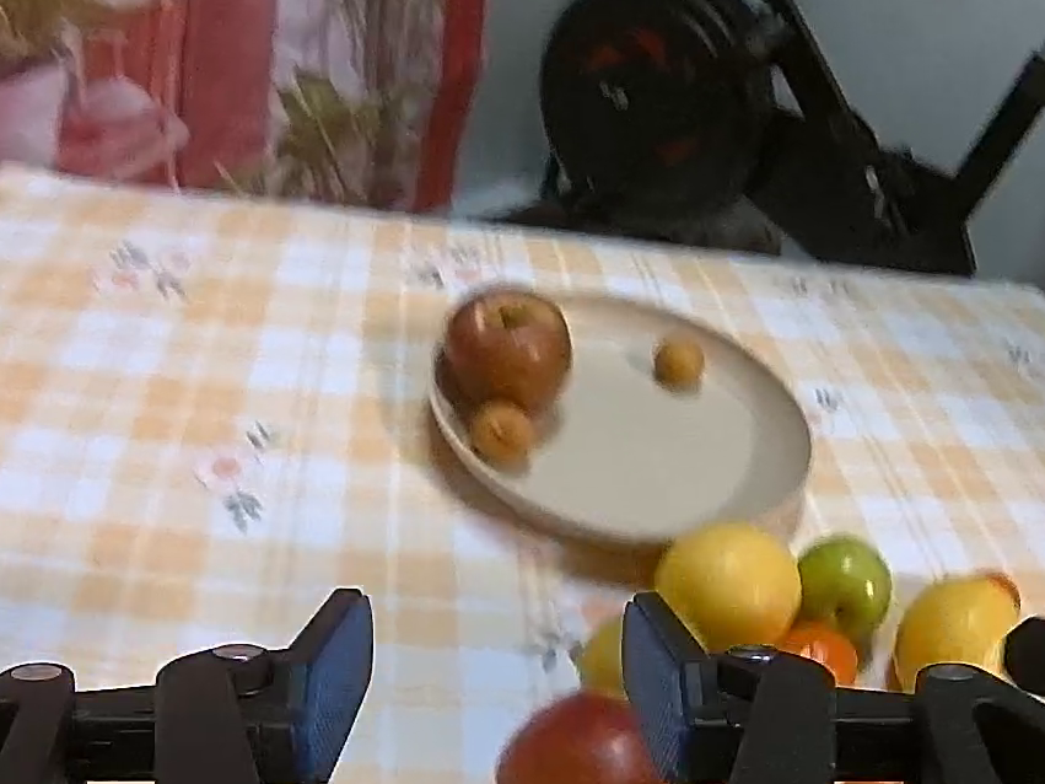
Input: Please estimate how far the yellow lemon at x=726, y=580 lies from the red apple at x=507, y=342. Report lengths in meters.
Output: 0.156 m
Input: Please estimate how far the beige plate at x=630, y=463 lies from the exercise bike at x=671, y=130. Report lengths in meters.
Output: 1.191 m
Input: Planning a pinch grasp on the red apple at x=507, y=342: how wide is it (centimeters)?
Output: 6.0 cm
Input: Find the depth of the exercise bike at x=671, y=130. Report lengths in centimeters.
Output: 150.9 cm
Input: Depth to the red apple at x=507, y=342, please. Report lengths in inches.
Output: 16.8 in
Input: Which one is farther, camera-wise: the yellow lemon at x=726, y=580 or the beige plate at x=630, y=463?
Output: the beige plate
